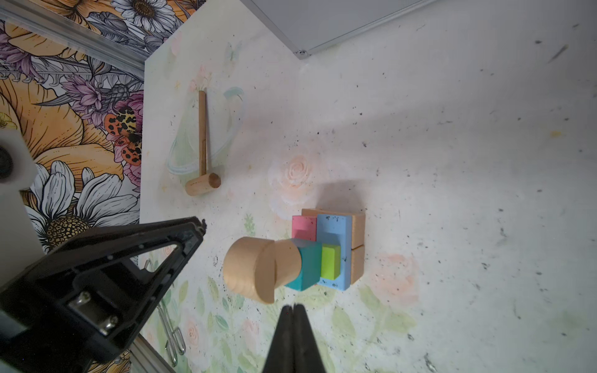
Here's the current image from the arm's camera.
The camera depth at the tan cylinder near <249, 269> is 11.7cm.
The camera's distance to the spot at <385, 335> is greater than its distance to the spot at <513, 134> by 4.8cm.
From the lens, the spot at <463, 79> is about 16.9cm away.
The camera's distance to the spot at <323, 164> comes out to 24.3cm.
